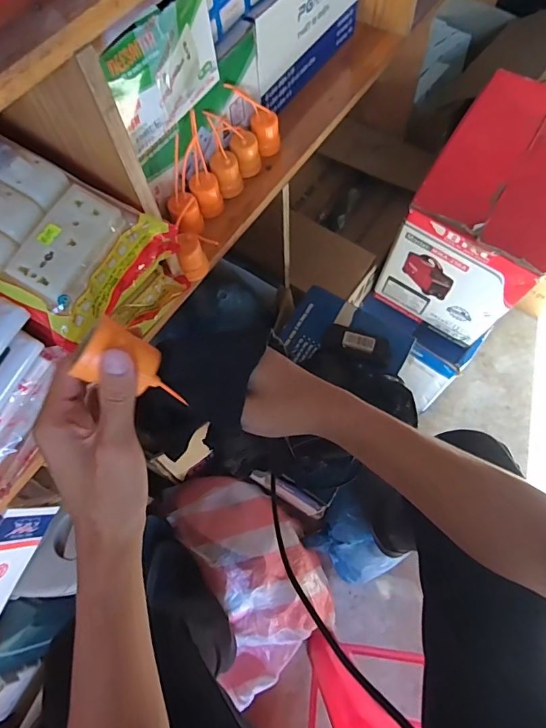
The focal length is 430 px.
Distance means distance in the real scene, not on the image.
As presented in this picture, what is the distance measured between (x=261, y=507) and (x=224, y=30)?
2.469 feet

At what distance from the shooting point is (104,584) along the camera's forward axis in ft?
0.91

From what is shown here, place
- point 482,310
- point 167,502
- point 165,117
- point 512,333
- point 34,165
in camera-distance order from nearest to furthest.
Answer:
point 34,165 → point 165,117 → point 482,310 → point 167,502 → point 512,333

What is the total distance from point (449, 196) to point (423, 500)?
535 mm

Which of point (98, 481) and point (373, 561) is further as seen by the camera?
point (373, 561)

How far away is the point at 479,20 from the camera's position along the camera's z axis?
114.2cm

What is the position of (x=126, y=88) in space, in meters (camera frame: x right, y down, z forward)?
(-0.126, -0.237, 0.373)

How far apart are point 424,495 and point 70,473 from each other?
270 mm

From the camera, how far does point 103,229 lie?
15.24 inches

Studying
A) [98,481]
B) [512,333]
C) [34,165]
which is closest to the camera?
[98,481]

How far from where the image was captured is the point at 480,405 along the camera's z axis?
1155 mm

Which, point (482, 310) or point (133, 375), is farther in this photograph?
point (482, 310)

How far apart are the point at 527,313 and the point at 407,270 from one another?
25.21 inches

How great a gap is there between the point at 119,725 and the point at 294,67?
78.3 centimetres

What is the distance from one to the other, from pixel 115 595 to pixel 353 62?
835 mm

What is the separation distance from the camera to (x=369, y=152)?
1.01 meters

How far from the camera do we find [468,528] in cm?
35.4

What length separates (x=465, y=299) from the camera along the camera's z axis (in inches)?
30.71

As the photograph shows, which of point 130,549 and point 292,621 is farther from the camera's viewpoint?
point 292,621

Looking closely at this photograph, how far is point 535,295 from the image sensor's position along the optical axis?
3.946 ft

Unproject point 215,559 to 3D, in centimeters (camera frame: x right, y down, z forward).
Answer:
(-10.4, 35.1, 77.9)

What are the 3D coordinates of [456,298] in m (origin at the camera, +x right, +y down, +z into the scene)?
(0.335, -0.120, 0.793)

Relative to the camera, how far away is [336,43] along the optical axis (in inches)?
28.48
